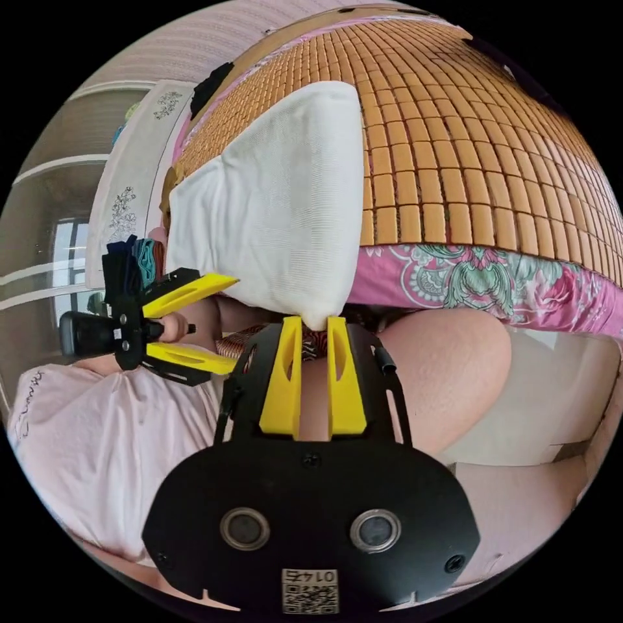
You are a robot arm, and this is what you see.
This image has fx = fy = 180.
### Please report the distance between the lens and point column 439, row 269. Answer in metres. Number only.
0.159

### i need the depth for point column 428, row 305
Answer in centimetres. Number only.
19.3

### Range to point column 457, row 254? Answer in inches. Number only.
5.5

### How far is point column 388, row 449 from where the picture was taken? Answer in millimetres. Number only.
46

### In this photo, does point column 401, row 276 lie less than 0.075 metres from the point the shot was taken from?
No

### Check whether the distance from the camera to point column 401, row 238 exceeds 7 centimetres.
Yes

